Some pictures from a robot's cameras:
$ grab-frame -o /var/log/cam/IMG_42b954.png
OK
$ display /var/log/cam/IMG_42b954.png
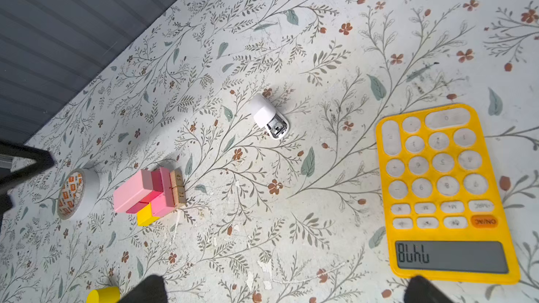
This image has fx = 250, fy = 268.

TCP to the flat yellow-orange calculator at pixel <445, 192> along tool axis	10.7 cm
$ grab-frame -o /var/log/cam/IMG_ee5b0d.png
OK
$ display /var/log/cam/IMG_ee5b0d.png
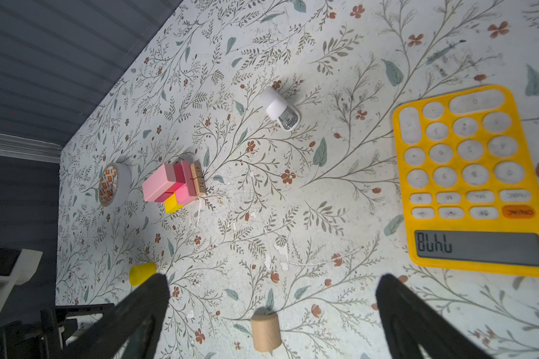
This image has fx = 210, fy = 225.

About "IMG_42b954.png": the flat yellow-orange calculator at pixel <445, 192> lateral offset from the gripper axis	13.7 cm to the right
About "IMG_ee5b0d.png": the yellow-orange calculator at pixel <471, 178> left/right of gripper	Right
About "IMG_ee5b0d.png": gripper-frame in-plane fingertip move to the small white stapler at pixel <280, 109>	1.1 cm to the right, 2.8 cm up
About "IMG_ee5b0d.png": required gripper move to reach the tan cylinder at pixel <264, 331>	0.8 cm to the left, 18.1 cm down, 7.5 cm forward
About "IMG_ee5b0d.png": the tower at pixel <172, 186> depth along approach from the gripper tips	21.2 cm
